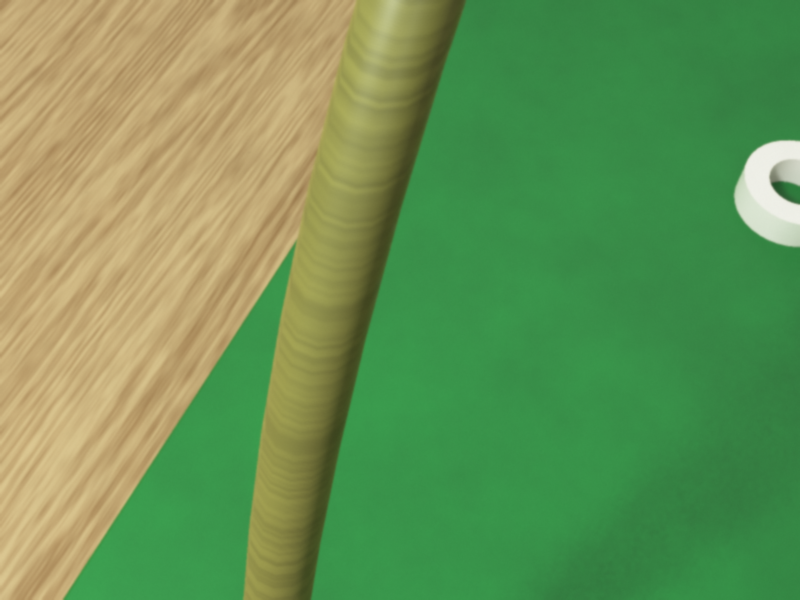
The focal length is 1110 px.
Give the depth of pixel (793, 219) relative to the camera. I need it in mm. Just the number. 578
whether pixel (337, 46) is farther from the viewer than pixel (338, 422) yes
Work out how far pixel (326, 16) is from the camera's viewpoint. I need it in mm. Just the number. 1639
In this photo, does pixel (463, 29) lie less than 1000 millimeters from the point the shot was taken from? yes
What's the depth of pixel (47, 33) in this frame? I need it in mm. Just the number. 1600
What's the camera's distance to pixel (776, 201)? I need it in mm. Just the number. 584
